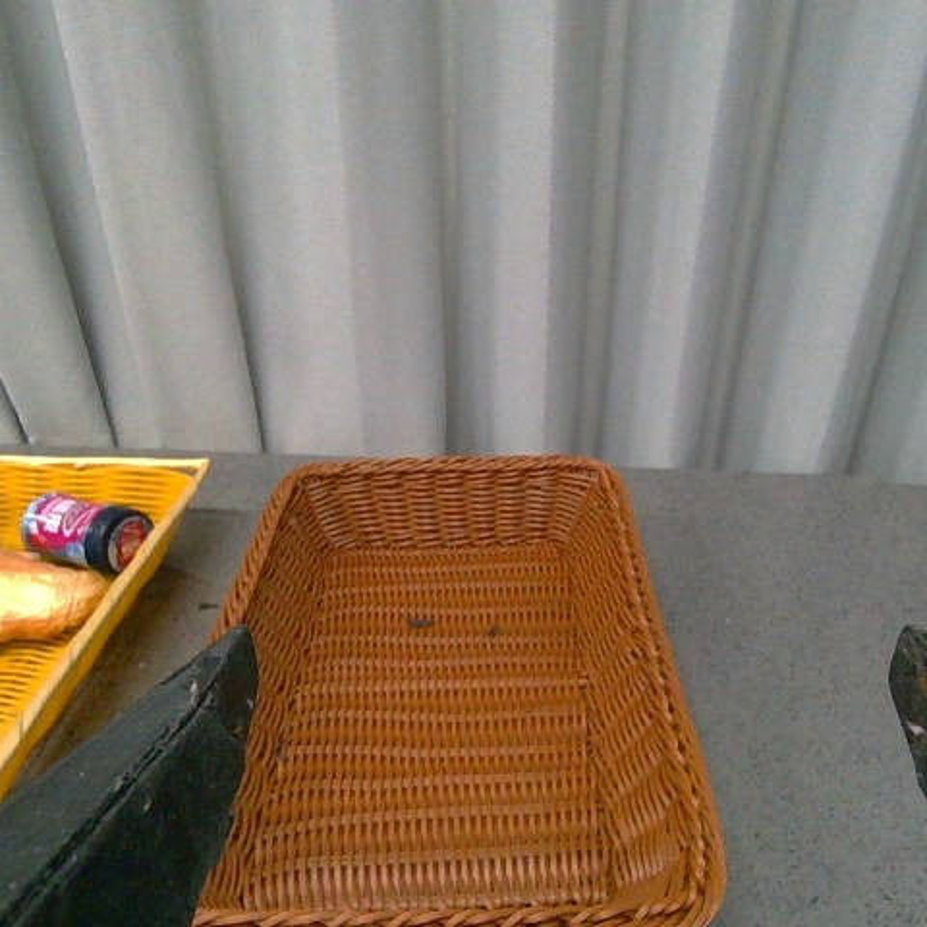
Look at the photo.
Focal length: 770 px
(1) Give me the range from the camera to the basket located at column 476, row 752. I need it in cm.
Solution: 41.0
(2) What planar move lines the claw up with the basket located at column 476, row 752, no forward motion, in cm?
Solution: left: 1.9, down: 26.5
